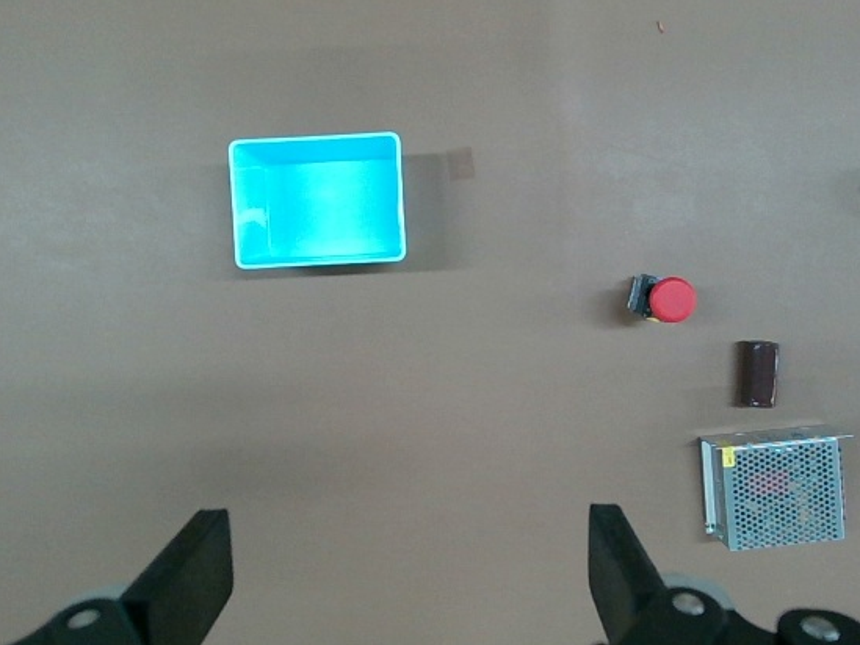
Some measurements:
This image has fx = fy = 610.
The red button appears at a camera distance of twenty inches.
